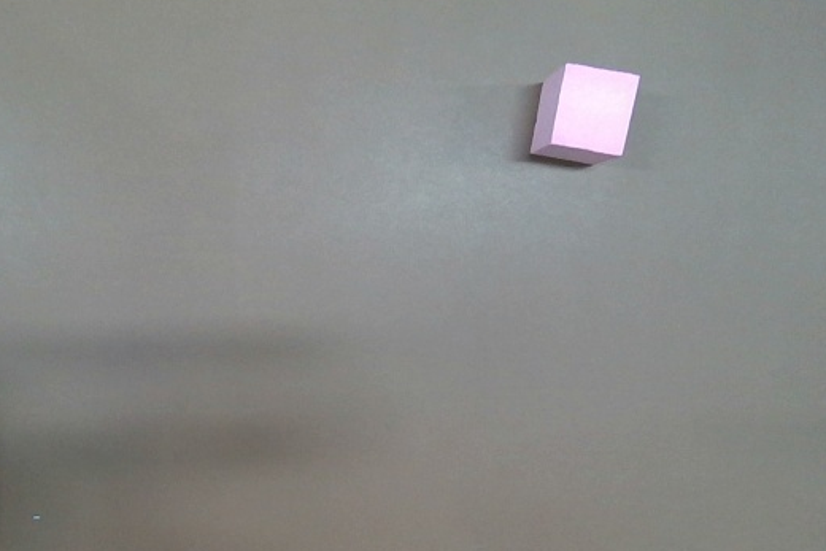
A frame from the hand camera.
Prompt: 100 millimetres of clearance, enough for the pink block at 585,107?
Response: Yes.

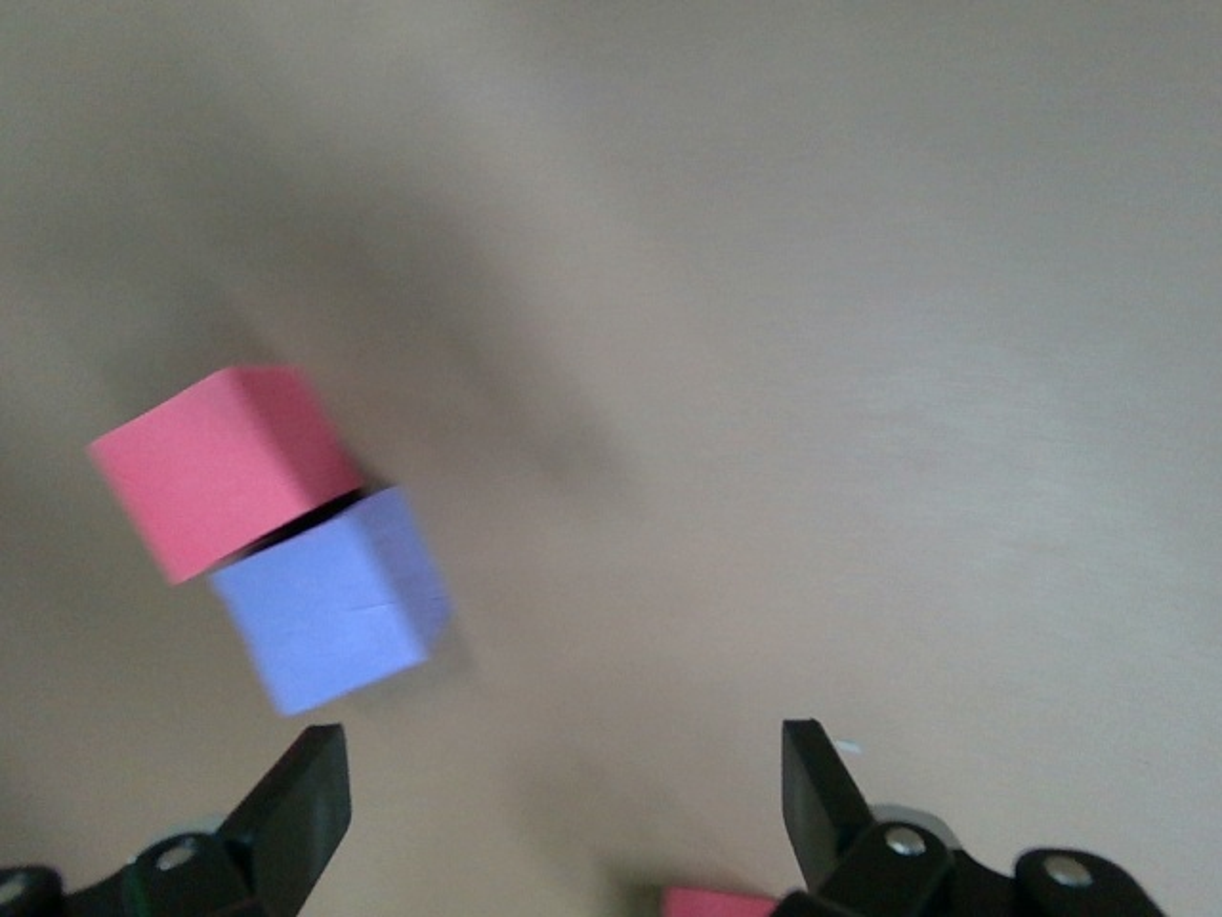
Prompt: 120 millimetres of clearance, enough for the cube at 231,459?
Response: Yes.

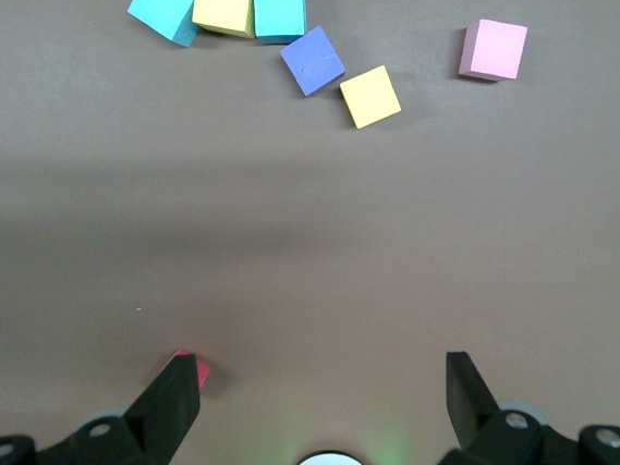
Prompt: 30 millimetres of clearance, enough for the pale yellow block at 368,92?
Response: No.

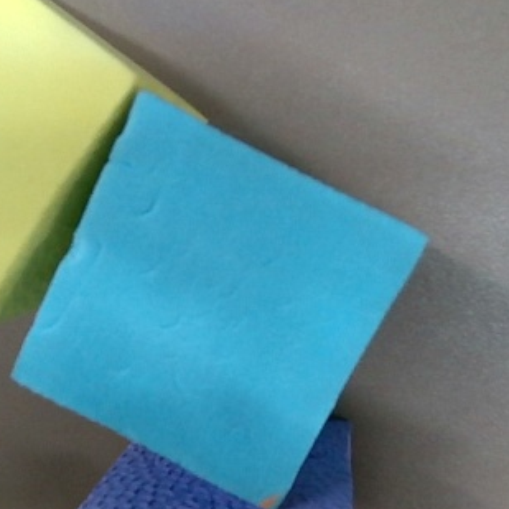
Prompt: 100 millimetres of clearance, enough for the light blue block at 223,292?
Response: Yes.

